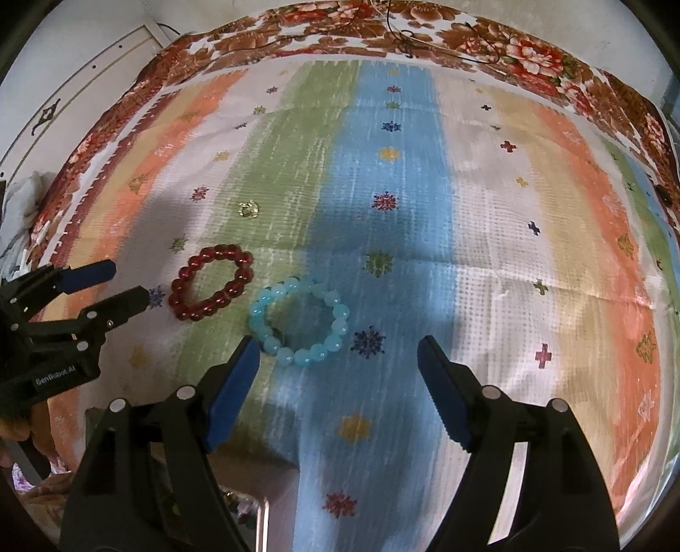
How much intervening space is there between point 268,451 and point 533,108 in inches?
23.09

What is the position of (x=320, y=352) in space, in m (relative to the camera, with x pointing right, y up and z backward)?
(-0.013, -0.051, -0.167)

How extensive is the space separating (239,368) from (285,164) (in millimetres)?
213

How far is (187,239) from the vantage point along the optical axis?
0.711 feet

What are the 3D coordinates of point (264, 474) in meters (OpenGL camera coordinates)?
(-0.051, -0.136, -0.133)

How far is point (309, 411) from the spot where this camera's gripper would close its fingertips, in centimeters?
6.1

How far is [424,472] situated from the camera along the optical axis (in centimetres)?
12.5

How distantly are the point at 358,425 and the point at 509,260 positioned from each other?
6.69 inches

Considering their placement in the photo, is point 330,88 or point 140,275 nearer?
point 140,275

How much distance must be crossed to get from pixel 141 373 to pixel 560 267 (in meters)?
0.383

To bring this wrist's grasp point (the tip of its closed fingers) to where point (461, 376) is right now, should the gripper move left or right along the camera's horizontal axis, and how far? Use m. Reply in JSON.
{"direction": "right", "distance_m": 0.043}

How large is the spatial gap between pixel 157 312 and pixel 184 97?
45.9cm

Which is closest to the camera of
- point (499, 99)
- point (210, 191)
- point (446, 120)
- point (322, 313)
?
point (322, 313)

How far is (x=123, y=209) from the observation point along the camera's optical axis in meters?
0.247

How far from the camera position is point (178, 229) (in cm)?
22.3

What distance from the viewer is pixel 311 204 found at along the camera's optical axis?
21.9 centimetres

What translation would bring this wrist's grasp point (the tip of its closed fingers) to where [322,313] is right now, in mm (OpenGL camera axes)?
(-13, 10, -51)

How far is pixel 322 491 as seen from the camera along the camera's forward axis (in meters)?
0.126

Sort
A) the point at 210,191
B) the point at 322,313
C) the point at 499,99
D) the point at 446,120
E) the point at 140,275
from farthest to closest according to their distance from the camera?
the point at 499,99, the point at 446,120, the point at 210,191, the point at 140,275, the point at 322,313

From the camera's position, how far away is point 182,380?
0.164 meters

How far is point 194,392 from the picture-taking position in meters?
0.072

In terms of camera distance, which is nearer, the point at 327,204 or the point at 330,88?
the point at 327,204

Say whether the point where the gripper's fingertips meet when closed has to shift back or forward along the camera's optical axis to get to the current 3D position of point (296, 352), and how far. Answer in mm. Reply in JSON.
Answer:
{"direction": "forward", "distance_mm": 38}

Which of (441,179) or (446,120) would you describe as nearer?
(441,179)

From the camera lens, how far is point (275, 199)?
22.6 centimetres

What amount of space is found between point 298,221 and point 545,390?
0.806ft

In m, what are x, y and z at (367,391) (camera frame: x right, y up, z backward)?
(0.018, -0.075, -0.156)
